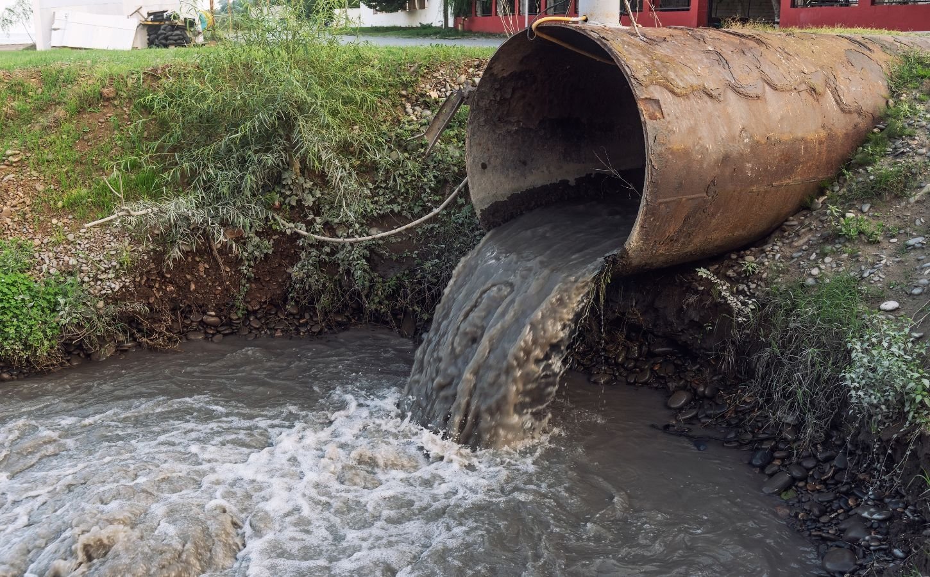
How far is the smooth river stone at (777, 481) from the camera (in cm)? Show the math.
Edges: (763, 492), (790, 475)
Actual size ≈ 18.4 cm
Apparent size = √((790 − 763)² + (492 − 475)²) = 32 px
Focal length ≈ 740 px
Distance = focal length × actual size ÷ apparent size = 740 × 18.4 ÷ 32 = 425.5 cm
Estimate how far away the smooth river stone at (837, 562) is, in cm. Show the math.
Edges: (821, 560), (856, 560)
Actual size ≈ 17.3 cm
Apparent size = 856 − 821 = 35 px
Distance = focal length × actual size ÷ apparent size = 740 × 17.3 ÷ 35 = 365.8 cm
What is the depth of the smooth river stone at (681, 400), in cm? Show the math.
Edges: (668, 407), (690, 391)
Actual size ≈ 19.3 cm
Apparent size = √((690 − 668)² + (407 − 391)²) = 27 px
Distance = focal length × actual size ÷ apparent size = 740 × 19.3 ÷ 27 = 529.0 cm
